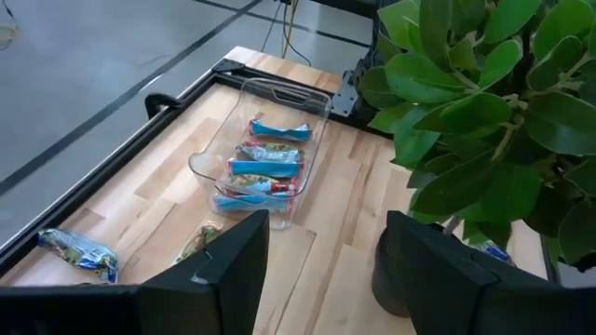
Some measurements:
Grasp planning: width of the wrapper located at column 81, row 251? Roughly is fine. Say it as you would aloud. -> Thirty-nine millimetres
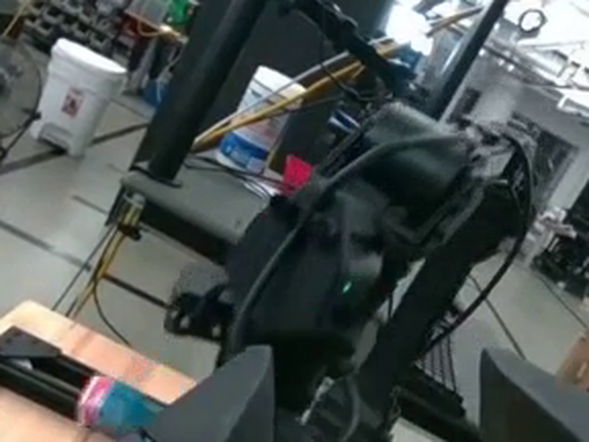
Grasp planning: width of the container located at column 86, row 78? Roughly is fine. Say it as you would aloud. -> Three hundred thirty millimetres
